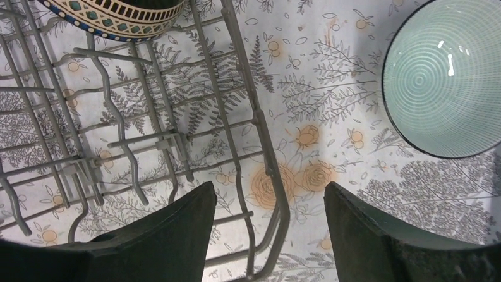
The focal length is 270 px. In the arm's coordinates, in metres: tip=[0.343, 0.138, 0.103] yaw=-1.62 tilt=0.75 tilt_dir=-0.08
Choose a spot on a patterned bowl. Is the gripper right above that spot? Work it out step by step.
Patterned bowl: at (458, 83)
Going straight down, the gripper lands at: (267, 161)
Error right in the picture ≈ 0.161 m
Error up in the picture ≈ 0.066 m
Picture right, in the arm's axes = (cos(yaw), sin(yaw)) = (cos(-1.62), sin(-1.62)) = (-0.049, -0.999)
Picture up, in the arm's axes = (-sin(yaw), cos(yaw)) = (0.999, -0.049)
Move = error right * picture right + error up * picture up = 0.161 * (-0.049, -0.999) + 0.066 * (0.999, -0.049) = (0.058, -0.164) m
Goal = tip + move = (0.343, 0.138) + (0.058, -0.164) = (0.401, -0.026) m
Distance to move = sqrt(0.058^2 + (-0.164)^2) = 0.174 m
Lined up (within 0.02 m)? 0.174 >= 0.02, so no
